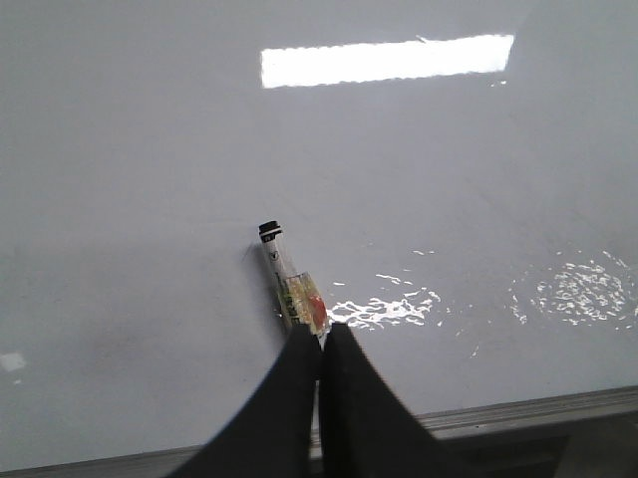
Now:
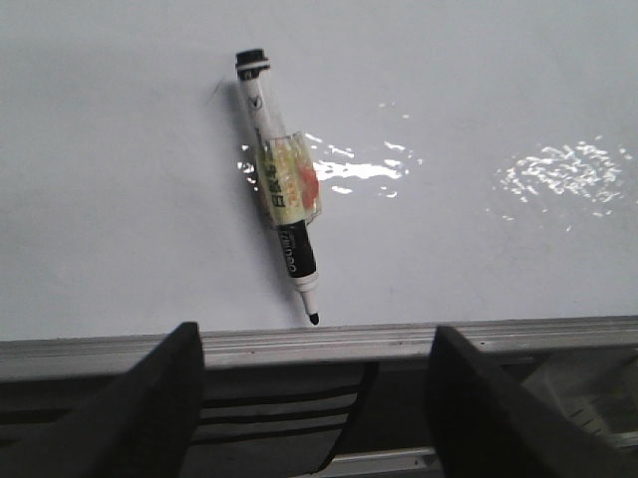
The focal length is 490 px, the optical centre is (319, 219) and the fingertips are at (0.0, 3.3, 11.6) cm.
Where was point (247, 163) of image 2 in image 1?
[273, 298]
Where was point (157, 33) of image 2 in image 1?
[206, 220]
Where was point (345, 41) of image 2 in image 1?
[331, 208]
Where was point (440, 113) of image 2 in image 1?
[408, 246]
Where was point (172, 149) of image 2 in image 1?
[220, 296]
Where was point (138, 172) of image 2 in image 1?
[198, 315]
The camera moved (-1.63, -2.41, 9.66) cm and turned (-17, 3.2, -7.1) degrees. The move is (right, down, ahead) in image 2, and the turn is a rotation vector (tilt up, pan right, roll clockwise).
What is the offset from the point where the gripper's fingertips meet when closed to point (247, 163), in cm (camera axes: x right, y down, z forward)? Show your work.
Match in image 1: (273, 298)
Lens distortion: small
Without the rotation = (273, 298) rotated by (17, -3.2, 7.1) degrees = (245, 144)
Shift in y = 144 - 163 = -19 px
Pixels from centre = 144 - 219 = -75 px
Depth = (focal length · move down - pixels from centre · move ahead) / shift = (490 · (-2.41) - (-75) · 9.66) / (-19) = (-1180.9 - (-724.5)) / (-19) = -456.4 / (-19) = 24.0 cm
Right of the camera = (x - centre x) · depth / focal length = (247 - 319) · 24.0 / 490 = -3.5 cm
Down from the camera = (y - centre y) · depth / focal length = (163 - 219) · 24.0 / 490 = -2.7 cm
From the fingertips = (right, down, depth) - fingertips = (-3.5, -2.7, 24.0) - (0.0, 3.3, 11.6) = (-3.5, -6.0, 12.4) cm
Between the fingers? no
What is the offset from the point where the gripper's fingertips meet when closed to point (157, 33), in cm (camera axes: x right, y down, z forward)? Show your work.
Match in image 1: (206, 220)
Lens distortion: small, but there's too little parallax to triangulate reliably
Estimated depth ≈ 22.7 cm
Right of the camera = (x - centre x) · depth / focal length = (157 - 319) · 22.7 / 490 = -7.5 cm
Down from the camera = (y - centre y) · depth / focal length = (33 - 219) · 22.7 / 490 = -8.6 cm
From the fingertips = (right, down, depth) - fingertips = (-7.5, -8.6, 22.7) - (0.0, 3.3, 11.6) = (-7.5, -11.9, 11.1) cm
Between the fingers? no
